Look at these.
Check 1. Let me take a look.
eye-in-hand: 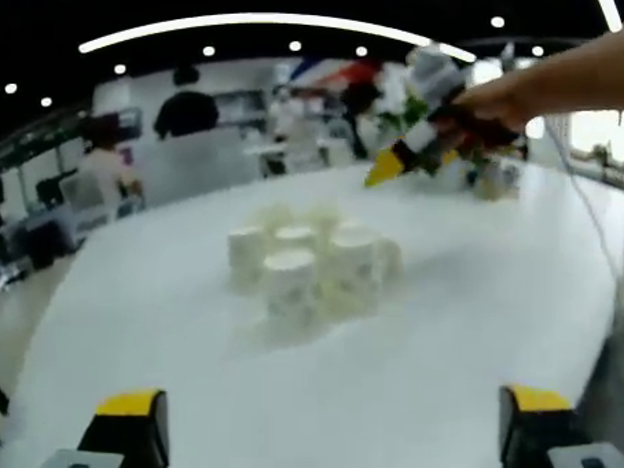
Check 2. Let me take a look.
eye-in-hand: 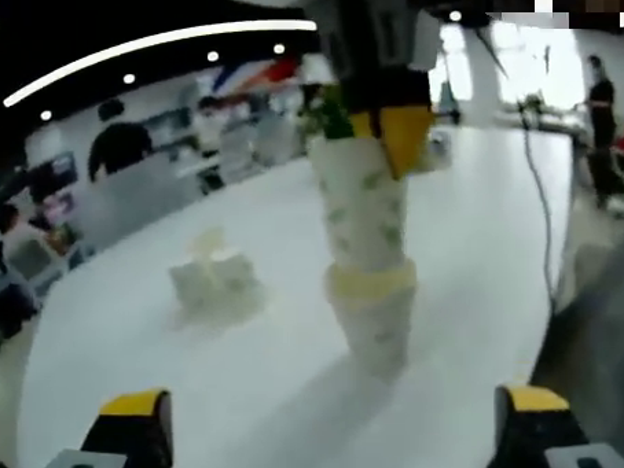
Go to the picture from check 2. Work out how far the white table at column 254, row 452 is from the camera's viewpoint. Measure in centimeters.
18.4
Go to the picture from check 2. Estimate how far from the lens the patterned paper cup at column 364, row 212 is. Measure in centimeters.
17.6
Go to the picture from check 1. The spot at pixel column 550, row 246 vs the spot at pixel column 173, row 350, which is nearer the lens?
spot at pixel column 173, row 350
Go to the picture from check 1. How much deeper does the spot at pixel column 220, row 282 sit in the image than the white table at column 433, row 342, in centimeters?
16.2
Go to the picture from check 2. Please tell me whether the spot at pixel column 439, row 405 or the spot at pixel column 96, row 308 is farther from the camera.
spot at pixel column 96, row 308
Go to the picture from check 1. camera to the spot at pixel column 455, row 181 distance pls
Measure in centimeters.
79.2
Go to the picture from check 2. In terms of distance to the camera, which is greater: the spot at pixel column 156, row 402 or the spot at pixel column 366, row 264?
spot at pixel column 366, row 264
